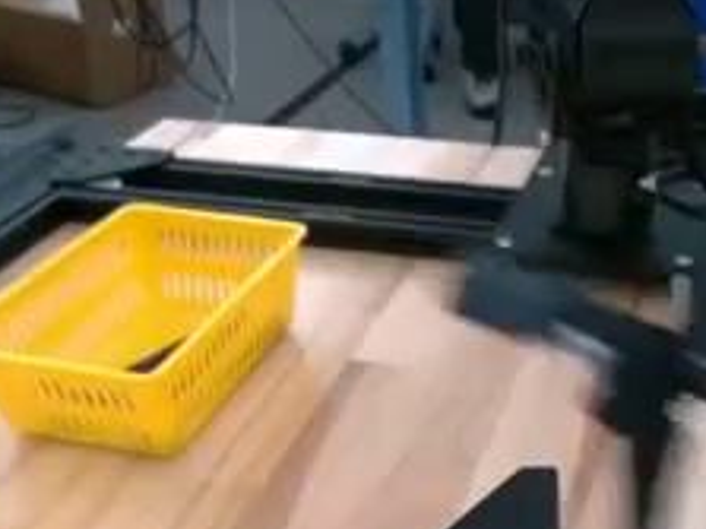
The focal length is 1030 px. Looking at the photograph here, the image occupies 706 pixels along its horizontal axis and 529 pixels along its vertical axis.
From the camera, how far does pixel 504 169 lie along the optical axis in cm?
75.6

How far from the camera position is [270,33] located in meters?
3.722

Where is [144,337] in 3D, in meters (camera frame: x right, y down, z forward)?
(-0.113, 0.042, 0.612)

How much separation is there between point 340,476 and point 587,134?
0.244m

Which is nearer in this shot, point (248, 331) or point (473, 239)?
point (248, 331)

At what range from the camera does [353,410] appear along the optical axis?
20.51 inches

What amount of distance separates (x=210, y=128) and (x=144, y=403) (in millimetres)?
429

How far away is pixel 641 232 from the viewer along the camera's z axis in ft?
1.979

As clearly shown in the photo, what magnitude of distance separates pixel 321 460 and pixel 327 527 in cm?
4.6

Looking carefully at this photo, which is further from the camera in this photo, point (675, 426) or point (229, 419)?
point (229, 419)

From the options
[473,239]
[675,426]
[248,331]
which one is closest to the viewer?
[675,426]

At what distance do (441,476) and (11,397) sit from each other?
7.97 inches

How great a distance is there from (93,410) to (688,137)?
0.381 m

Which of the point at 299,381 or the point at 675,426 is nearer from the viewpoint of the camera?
the point at 675,426

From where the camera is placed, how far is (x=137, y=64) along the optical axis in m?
3.538

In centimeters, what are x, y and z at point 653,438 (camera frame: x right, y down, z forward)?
(7.9, 4.6, 26.0)

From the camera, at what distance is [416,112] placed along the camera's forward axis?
245.6 cm

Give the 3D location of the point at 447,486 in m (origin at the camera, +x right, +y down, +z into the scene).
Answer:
(0.043, 0.100, 0.460)

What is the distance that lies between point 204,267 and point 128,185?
16.7cm

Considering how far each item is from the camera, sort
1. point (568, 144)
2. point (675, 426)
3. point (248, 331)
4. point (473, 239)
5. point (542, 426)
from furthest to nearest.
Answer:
1. point (473, 239)
2. point (568, 144)
3. point (248, 331)
4. point (542, 426)
5. point (675, 426)

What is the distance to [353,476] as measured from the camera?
47.5cm

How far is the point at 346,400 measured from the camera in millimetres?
527

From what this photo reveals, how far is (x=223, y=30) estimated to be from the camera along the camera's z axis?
12.105 ft
